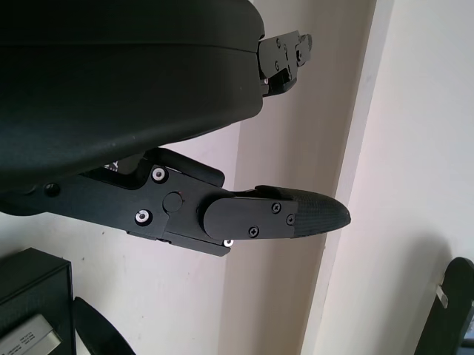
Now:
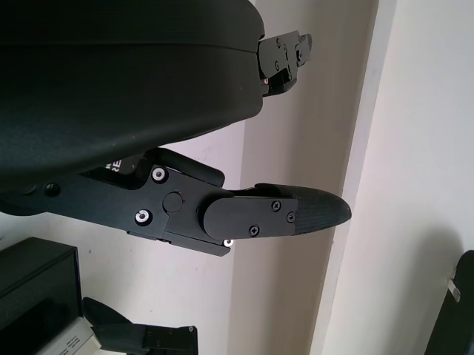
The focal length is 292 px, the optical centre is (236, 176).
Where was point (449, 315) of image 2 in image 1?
[437, 321]
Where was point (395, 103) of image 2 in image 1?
[388, 113]
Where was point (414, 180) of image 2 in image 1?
[405, 188]
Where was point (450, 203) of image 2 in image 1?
[440, 211]
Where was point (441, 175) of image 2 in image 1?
[432, 184]
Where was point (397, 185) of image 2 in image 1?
[389, 193]
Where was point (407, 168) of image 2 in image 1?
[399, 176]
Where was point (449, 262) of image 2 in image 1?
[437, 268]
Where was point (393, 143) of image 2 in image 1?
[386, 152]
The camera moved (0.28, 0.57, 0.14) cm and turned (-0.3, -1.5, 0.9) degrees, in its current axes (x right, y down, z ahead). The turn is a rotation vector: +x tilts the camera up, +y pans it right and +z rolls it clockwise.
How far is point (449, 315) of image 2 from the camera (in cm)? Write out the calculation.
Same point in image 1: (437, 321)
Lens distortion: small
With the camera's turn undone = (437, 321) rotated by (0.3, 1.5, -0.9) degrees = (450, 319)
Disparity in y = 319 - 315 = 4 px, too small to triangulate
Estimated depth ~ 43.3 cm
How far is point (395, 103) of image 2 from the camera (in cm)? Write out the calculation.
Same point in image 1: (388, 113)
Lens distortion: small
With the camera's turn undone = (388, 113) rotated by (0.3, 1.5, -0.9) degrees = (397, 108)
Disparity in y = 108 - 103 = 5 px, too small to triangulate
Estimated depth ~ 36.3 cm
